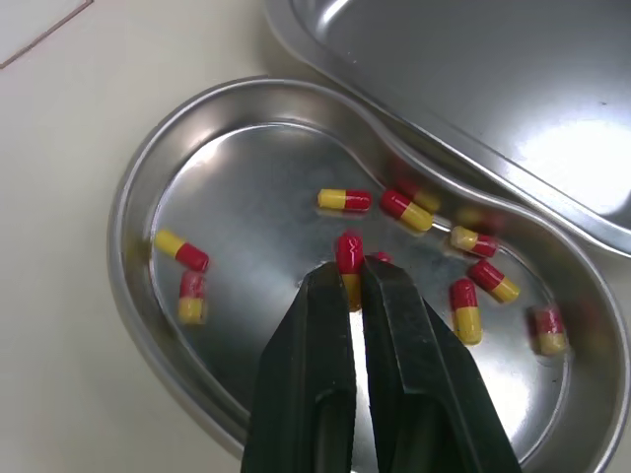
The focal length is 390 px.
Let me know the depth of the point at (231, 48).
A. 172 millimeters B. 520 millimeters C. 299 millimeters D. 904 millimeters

A.

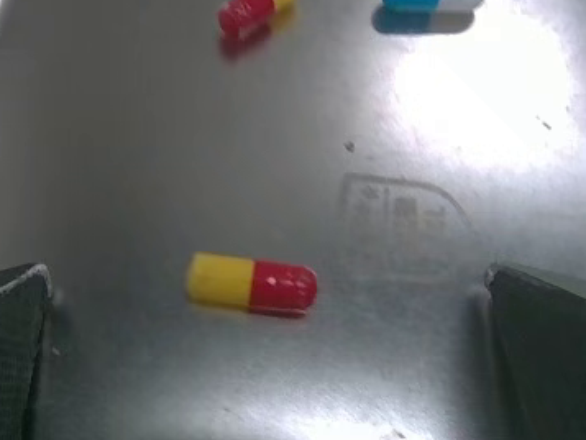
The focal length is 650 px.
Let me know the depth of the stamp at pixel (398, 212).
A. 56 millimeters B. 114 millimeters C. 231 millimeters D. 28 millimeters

B.

